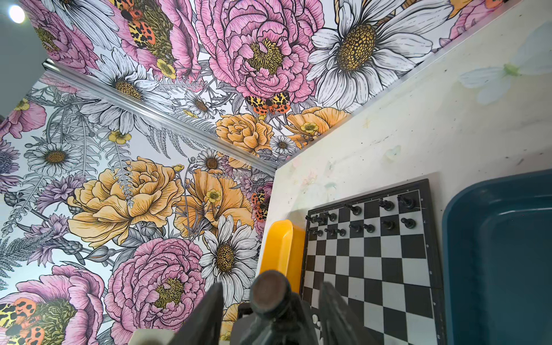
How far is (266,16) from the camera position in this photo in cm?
44.1

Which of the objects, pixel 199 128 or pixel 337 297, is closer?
pixel 337 297

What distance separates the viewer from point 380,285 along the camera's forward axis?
0.335 metres

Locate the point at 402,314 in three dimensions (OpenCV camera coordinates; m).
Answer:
(0.201, 0.188, 0.294)

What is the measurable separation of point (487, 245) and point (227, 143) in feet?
2.896

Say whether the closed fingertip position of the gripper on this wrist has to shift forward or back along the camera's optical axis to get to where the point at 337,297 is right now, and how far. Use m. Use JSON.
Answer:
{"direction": "back", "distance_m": 0.017}

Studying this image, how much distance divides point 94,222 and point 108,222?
1.53 inches

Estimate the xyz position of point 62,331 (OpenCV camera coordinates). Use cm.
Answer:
(-61.7, 41.2, 57.0)

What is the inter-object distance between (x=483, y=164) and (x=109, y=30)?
909 millimetres

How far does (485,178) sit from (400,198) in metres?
0.108

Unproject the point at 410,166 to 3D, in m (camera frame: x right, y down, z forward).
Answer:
(0.277, -0.031, 0.381)

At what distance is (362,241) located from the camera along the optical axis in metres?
0.395

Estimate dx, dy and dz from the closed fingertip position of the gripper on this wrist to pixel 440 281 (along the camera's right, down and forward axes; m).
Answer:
(0.237, 0.077, 0.173)

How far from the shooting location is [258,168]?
1.019 metres

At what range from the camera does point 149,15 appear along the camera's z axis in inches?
19.70

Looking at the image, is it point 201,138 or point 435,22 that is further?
point 201,138

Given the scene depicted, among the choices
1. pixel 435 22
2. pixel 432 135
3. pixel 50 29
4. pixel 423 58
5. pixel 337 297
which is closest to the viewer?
pixel 337 297

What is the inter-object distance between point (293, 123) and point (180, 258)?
653 millimetres

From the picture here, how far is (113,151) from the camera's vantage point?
2.430ft

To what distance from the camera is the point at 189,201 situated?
0.821 meters

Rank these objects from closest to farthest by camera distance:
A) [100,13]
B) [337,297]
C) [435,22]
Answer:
1. [337,297]
2. [435,22]
3. [100,13]

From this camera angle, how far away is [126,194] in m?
0.727

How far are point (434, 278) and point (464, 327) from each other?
65mm

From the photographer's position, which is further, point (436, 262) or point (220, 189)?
point (220, 189)

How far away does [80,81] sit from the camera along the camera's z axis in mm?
728

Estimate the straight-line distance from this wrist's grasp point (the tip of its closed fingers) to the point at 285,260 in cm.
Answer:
58.1

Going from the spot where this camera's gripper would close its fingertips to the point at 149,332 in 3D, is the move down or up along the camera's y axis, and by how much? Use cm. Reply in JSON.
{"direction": "down", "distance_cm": 5.0}
